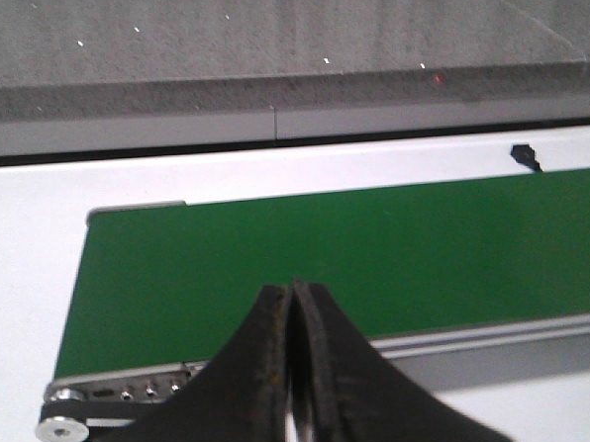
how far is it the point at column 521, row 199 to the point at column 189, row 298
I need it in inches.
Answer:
11.3 in
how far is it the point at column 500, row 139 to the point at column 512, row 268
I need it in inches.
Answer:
12.3 in
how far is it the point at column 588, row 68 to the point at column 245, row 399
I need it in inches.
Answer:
25.8 in
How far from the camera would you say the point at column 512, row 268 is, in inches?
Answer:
14.1 in
